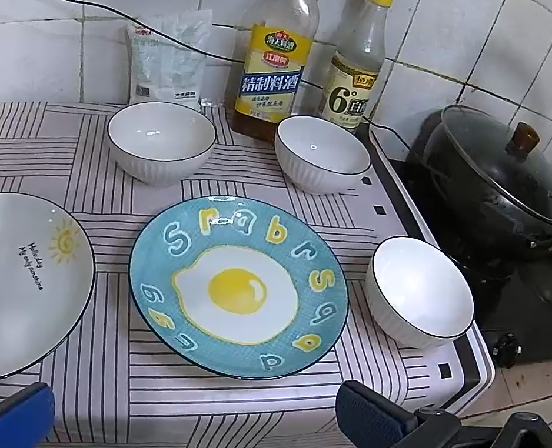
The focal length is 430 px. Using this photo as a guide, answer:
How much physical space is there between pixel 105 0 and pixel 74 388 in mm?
465

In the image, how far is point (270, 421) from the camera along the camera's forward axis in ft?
1.151

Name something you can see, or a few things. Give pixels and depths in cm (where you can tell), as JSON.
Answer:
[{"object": "bottles", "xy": [309, 51]}, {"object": "egg plate", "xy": [239, 289], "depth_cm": 40.2}]

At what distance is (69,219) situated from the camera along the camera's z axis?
0.372 meters

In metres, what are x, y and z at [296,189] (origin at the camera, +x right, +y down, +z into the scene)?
(0.026, -0.044, 0.545)

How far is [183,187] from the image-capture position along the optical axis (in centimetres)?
49.0

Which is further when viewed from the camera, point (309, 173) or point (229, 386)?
point (309, 173)

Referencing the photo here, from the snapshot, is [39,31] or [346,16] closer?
[39,31]

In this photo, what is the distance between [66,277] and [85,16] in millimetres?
358

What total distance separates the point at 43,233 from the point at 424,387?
399 mm

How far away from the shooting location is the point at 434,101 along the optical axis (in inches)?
28.11

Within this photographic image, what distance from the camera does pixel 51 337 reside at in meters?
0.305

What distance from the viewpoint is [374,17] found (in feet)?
1.680

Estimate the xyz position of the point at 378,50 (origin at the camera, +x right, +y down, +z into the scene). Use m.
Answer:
(0.140, -0.228, 0.535)

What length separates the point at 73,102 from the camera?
572 mm

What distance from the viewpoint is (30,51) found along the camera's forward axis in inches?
19.62

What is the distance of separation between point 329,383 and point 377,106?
48.9 cm
